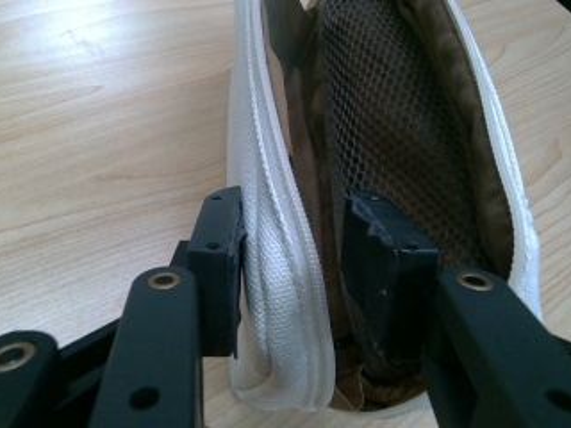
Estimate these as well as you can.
(1) How far from the camera would you say the spot at pixel (511, 398) is?
Solution: about 5.0 cm
(2) Give the depth of the pencil case at (270, 295) relative to the camera.
Solution: about 8.7 cm
(3) Between the spot at pixel (36, 200) and the pencil case at (270, 295), what's the distance?
Solution: about 14.5 cm
(4) Is the spot at pixel (430, 211) located more distant from the camera compared to the spot at pixel (198, 250)?
Solution: yes
(5) Give me the range from the camera to the spot at pixel (398, 402).
Solution: about 10.0 cm
(6) Estimate the distance that separates the spot at pixel (511, 398) and the spot at pixel (398, 402).
Solution: about 5.6 cm
